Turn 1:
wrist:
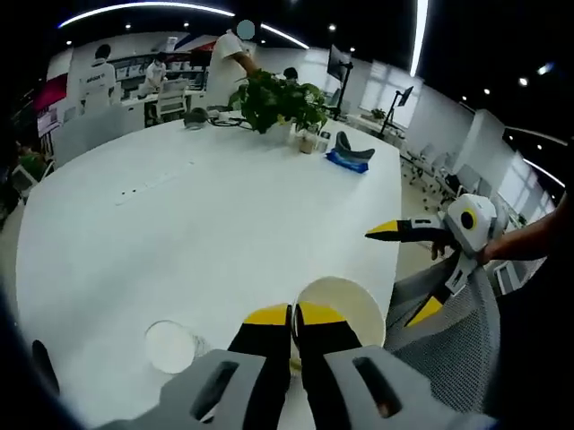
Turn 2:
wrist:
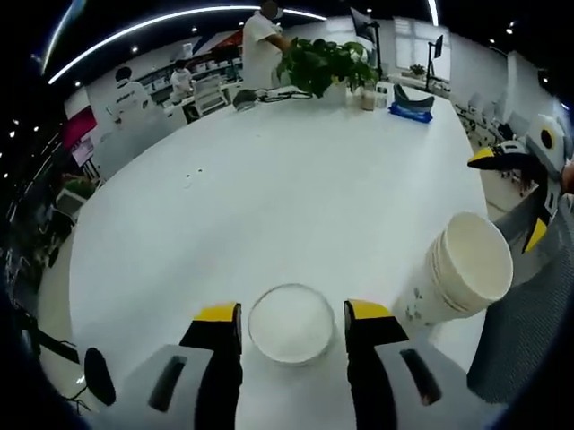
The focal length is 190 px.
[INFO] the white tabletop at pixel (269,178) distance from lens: 34.5 cm
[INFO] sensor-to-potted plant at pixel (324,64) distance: 47.2 cm
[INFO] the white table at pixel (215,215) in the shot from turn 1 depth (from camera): 36.1 cm
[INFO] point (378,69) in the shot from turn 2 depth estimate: 144.3 cm
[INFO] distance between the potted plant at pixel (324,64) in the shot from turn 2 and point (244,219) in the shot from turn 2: 56.3 cm
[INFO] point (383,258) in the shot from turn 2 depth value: 20.7 cm
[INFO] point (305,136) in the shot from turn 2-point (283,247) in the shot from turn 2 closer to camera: Point (283,247) in the shot from turn 2
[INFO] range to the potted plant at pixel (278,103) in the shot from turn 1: 58.1 cm
